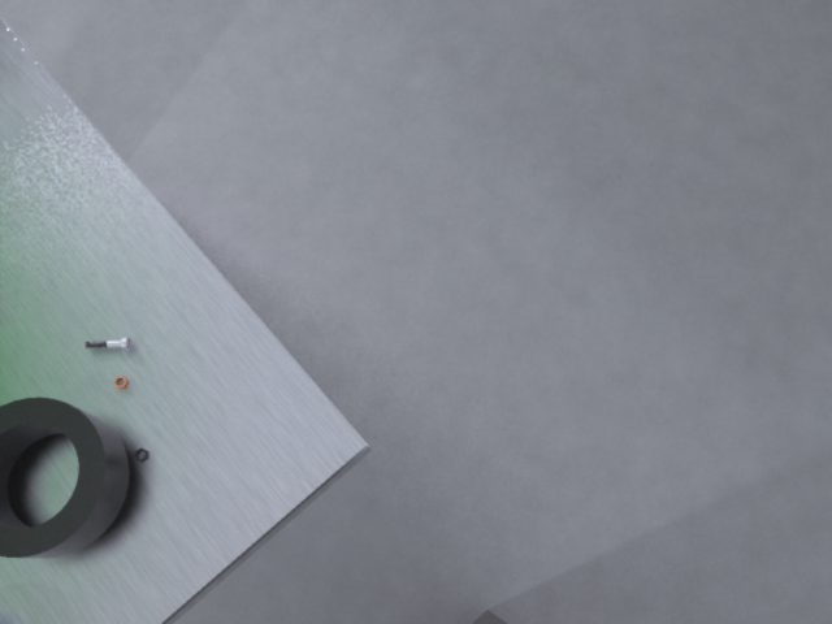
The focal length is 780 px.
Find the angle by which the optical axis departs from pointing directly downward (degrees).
18

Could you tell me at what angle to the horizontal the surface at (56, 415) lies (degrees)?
0

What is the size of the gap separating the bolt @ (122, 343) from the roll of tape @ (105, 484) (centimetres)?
5

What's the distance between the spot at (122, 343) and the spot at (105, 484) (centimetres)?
12

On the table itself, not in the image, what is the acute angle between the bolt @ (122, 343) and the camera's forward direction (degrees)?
89

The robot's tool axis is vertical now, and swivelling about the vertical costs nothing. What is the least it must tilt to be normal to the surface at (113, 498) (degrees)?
90

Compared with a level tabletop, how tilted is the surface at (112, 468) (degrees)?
90

